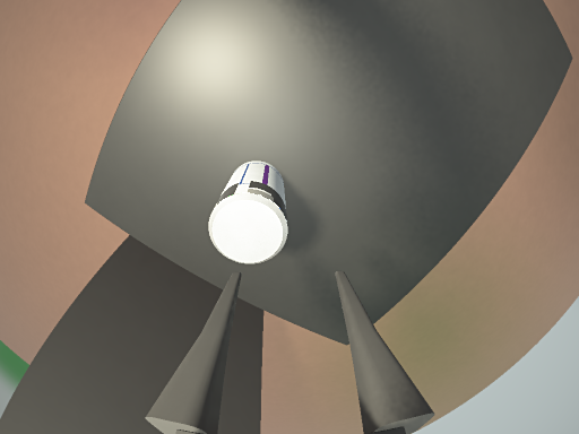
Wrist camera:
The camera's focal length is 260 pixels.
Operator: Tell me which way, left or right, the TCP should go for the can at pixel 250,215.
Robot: left
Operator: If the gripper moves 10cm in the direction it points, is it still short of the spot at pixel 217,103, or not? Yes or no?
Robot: yes
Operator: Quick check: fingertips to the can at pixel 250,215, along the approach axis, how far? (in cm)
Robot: 4.6cm
